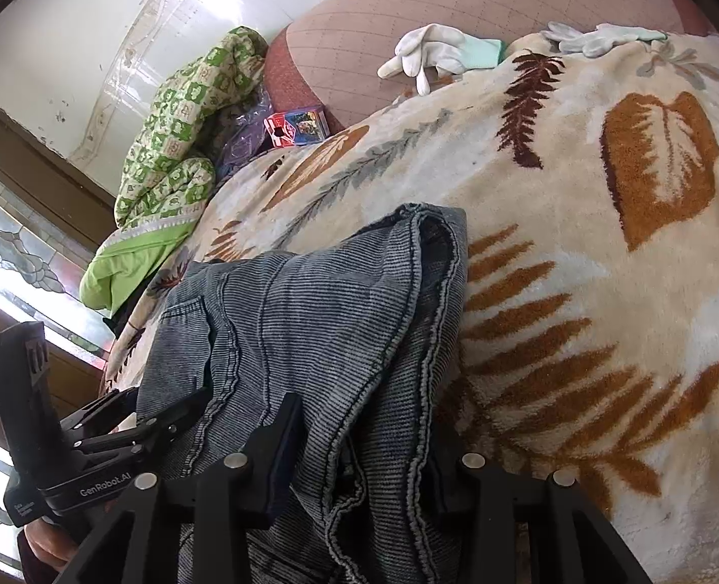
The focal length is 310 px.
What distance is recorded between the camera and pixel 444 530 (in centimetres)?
6.3

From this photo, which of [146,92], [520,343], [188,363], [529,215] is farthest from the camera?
[146,92]

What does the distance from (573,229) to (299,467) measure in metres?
0.160

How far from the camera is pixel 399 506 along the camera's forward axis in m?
0.075

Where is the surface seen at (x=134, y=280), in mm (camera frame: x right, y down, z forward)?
(-450, -34, 508)

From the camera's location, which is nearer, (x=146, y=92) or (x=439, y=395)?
(x=439, y=395)

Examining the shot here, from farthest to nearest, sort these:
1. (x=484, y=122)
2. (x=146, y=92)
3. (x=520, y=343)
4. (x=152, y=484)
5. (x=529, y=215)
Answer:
1. (x=146, y=92)
2. (x=484, y=122)
3. (x=529, y=215)
4. (x=520, y=343)
5. (x=152, y=484)

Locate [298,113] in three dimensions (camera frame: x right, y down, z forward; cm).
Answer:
(-9.0, -27.6, 41.5)

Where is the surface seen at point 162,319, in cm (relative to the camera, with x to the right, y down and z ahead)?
(-15.9, 1.9, 21.4)

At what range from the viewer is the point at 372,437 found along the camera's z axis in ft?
0.294

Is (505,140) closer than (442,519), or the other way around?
(442,519)

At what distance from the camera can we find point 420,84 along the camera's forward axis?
32.0 centimetres

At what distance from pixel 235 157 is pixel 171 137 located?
136 mm

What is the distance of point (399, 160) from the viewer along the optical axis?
24.8 centimetres

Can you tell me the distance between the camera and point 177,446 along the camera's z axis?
14.2cm

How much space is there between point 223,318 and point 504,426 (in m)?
0.158

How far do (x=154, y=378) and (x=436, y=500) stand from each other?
0.694ft

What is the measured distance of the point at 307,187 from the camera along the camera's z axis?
1.109 ft

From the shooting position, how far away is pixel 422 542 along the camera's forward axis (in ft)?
0.225

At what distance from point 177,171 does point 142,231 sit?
12.9 centimetres

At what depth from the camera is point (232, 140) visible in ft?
1.718

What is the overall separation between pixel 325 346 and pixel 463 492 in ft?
0.234

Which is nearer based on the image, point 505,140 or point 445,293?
point 445,293
